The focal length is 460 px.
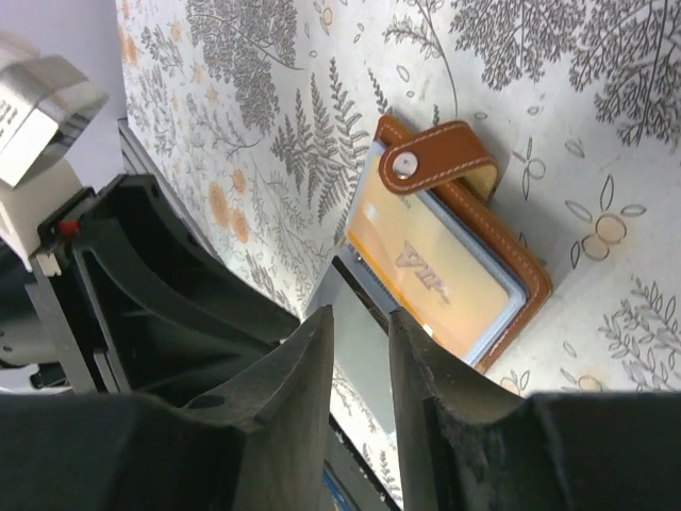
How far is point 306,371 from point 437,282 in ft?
0.362

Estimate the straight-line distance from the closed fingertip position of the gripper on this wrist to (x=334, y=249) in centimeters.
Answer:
12.7

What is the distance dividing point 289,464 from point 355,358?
0.187 meters

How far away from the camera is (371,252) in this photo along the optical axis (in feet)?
0.736

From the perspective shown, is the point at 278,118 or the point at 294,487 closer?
the point at 294,487

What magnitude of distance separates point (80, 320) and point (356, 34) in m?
0.176

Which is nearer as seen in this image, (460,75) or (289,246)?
(460,75)

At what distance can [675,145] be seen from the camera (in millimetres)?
120

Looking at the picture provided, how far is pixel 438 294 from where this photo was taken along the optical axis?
0.191 meters

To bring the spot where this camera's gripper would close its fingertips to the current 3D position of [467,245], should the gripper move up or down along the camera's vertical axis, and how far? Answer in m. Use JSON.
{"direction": "up", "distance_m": 0.024}

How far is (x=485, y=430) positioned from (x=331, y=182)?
0.225 meters

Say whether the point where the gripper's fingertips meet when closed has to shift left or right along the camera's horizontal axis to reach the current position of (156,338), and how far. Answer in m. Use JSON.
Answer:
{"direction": "left", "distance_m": 0.091}

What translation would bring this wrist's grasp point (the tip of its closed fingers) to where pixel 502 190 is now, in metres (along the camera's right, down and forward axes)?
(0.054, -0.044, 0.019)

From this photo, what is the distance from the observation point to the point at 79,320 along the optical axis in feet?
0.658

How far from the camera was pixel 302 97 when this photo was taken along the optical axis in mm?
258

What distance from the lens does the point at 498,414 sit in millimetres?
62

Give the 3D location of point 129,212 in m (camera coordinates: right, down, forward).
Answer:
(-0.103, -0.021, 0.229)

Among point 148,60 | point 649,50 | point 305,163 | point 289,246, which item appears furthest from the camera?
point 148,60

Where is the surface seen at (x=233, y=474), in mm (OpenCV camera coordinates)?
(-12, 24, 50)

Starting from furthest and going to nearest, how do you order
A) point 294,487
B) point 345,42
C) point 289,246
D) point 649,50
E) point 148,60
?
1. point 148,60
2. point 289,246
3. point 345,42
4. point 649,50
5. point 294,487

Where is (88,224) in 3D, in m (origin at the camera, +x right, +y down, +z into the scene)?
(-0.102, -0.013, 0.191)

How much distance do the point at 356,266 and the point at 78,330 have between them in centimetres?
12.9

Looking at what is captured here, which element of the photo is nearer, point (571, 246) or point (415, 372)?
point (415, 372)

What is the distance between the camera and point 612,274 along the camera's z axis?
143mm

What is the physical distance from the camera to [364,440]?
30.4cm

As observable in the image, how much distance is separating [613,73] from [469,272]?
0.259ft

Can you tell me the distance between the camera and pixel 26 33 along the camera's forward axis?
19.39 inches
